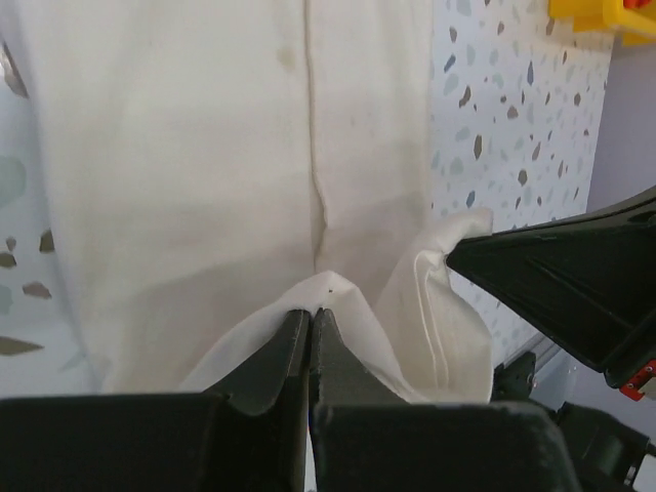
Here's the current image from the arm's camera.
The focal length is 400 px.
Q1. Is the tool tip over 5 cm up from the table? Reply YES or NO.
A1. YES.

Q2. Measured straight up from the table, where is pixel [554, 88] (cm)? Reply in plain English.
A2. It's 0.0 cm up.

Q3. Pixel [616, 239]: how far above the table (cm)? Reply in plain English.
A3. It's 15.0 cm up.

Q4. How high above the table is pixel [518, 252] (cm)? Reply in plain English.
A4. Its height is 11.7 cm.

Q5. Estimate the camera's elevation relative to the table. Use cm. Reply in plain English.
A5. It's 19.4 cm up.

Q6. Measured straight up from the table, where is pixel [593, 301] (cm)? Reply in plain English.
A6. It's 14.7 cm up.

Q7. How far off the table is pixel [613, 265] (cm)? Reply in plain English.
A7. Its height is 15.1 cm.

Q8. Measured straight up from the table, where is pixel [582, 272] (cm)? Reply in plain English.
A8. It's 14.1 cm up.

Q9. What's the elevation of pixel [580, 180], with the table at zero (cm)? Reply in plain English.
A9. Its height is 0.0 cm.

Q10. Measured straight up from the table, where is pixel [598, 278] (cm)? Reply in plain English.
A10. It's 14.7 cm up.

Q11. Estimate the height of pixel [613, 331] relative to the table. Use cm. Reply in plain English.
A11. Its height is 15.7 cm.

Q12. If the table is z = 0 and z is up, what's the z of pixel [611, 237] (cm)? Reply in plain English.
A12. Its height is 14.8 cm.

